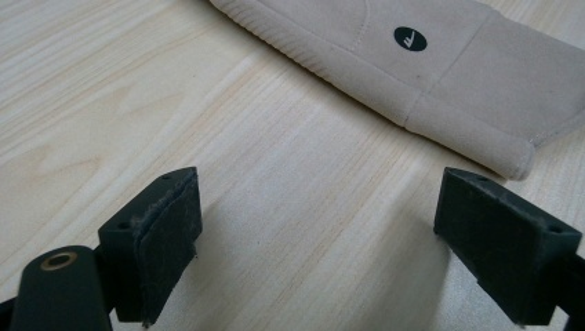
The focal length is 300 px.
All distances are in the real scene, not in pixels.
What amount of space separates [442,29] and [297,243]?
0.114 meters

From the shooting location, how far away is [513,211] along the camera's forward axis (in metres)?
0.065

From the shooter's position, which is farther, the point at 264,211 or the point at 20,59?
the point at 20,59

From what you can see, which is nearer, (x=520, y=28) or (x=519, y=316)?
(x=519, y=316)

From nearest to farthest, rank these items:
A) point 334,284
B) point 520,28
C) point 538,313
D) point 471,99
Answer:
point 538,313 < point 334,284 < point 471,99 < point 520,28

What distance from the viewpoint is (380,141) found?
0.399 feet

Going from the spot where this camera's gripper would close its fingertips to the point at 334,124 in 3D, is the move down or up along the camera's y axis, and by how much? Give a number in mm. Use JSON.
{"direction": "up", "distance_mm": 25}

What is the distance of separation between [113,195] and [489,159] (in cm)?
13.9

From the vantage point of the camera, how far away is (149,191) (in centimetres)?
7.4

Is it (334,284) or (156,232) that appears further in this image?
(334,284)

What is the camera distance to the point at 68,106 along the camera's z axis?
129 mm

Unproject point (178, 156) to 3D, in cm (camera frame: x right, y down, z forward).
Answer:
(-4.5, -0.4, 11.8)

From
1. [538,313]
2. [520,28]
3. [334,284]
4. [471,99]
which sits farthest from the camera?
[520,28]

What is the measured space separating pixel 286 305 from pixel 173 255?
40 mm

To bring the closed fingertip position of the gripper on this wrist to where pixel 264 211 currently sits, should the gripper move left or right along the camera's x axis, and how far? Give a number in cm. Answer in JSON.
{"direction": "left", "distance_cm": 2.0}

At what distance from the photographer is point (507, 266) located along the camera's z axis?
0.220 feet

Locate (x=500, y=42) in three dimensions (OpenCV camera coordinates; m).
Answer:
(0.093, -0.056, 0.134)

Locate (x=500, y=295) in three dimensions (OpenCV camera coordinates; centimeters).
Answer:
(4.8, 3.0, 6.9)

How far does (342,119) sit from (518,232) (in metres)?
0.076

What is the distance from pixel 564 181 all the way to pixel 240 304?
12.7 cm

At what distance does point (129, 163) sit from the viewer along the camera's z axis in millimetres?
116

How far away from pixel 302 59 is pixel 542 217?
4.06 inches

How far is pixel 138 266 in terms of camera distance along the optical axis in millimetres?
61

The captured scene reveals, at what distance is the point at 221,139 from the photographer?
12.1 centimetres

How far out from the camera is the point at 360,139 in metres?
0.122

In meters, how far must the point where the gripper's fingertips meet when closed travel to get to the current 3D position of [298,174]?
0.008

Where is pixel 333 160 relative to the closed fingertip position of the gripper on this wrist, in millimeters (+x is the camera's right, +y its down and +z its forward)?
(6, -9, 4)
